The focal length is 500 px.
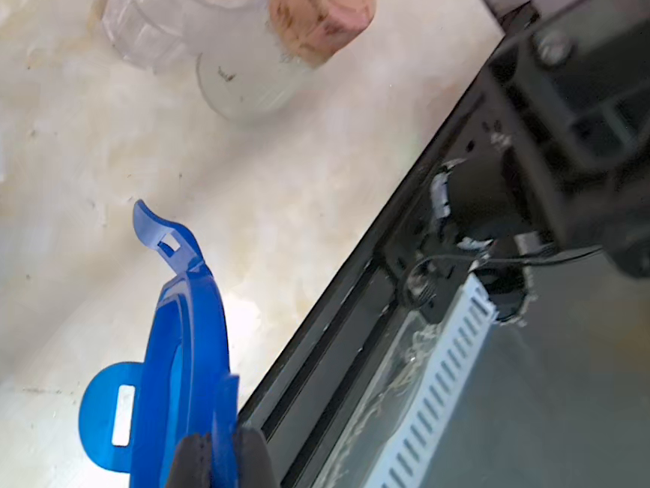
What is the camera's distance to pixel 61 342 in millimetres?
247

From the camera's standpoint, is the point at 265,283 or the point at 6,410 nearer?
the point at 6,410

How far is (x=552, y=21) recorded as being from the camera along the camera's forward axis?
0.137 m

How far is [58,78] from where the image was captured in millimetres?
263

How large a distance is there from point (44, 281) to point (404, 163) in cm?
30.7

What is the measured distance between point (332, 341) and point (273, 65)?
0.179 metres

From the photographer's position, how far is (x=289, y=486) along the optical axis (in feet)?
1.056

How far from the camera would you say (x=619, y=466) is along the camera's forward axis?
552 mm

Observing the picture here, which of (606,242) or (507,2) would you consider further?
(507,2)

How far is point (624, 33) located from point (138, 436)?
0.498ft

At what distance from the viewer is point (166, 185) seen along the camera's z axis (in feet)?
0.984

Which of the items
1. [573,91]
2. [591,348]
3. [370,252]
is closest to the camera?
[573,91]

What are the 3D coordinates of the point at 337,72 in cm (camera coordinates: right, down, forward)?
(0.9, -13.4, 41.8)

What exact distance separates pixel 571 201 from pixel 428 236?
332 millimetres

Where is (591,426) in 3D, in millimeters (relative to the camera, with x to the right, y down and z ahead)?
(228, 147, 539)

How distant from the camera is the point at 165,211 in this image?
0.297 meters

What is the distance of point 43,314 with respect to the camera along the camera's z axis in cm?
24.2

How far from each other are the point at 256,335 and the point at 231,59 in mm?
163

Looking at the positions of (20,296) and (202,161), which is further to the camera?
(202,161)

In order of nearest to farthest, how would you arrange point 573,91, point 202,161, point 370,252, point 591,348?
point 573,91, point 202,161, point 370,252, point 591,348

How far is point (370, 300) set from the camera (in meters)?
0.392

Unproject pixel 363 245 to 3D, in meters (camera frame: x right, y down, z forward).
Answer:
(0.025, -0.001, 0.397)

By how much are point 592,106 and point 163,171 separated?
0.232 m
